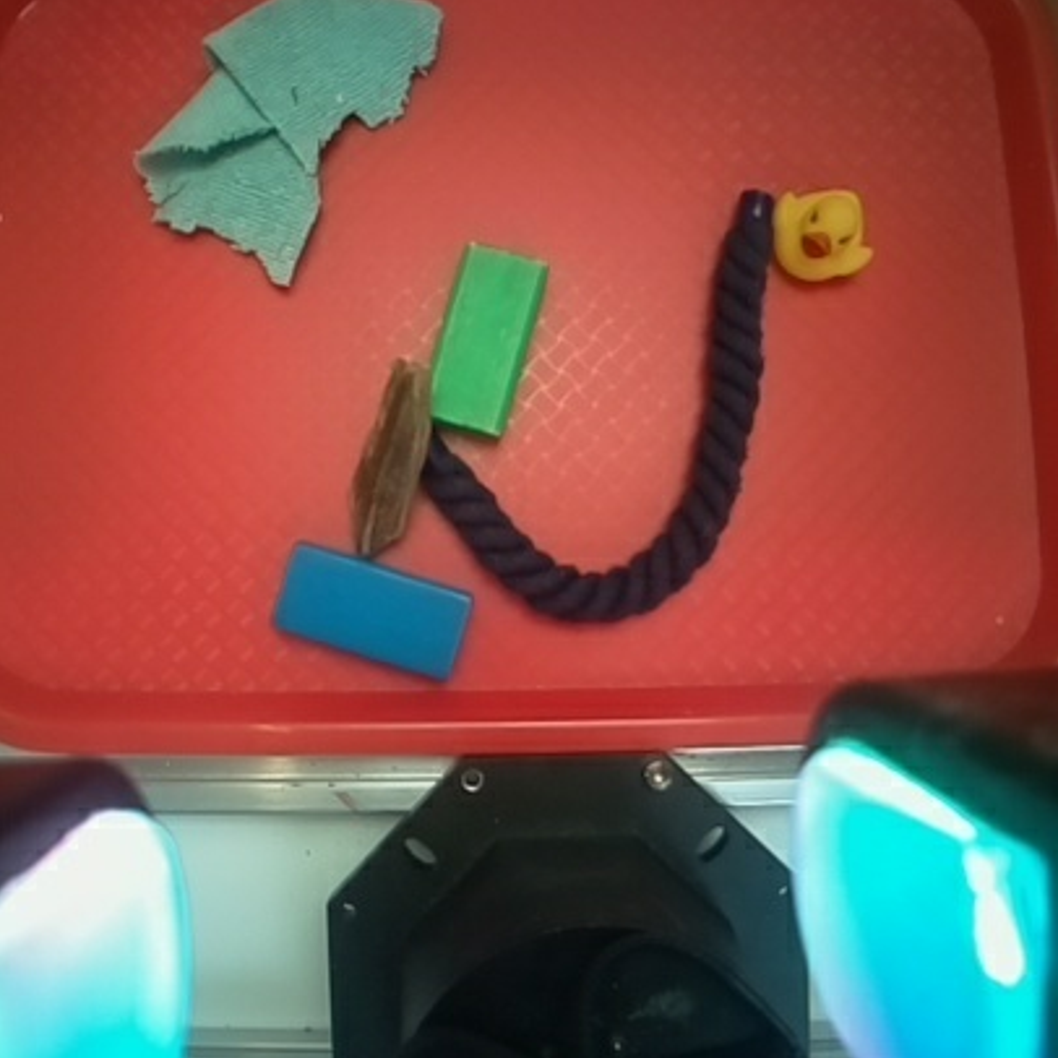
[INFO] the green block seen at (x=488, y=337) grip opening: 3.1cm
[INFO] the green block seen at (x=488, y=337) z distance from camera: 28.9cm
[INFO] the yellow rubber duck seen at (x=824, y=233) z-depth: 28.4cm
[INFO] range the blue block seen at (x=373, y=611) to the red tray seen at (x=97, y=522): 10.1cm
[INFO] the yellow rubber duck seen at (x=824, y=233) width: 3.0cm
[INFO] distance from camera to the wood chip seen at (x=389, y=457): 28.4cm
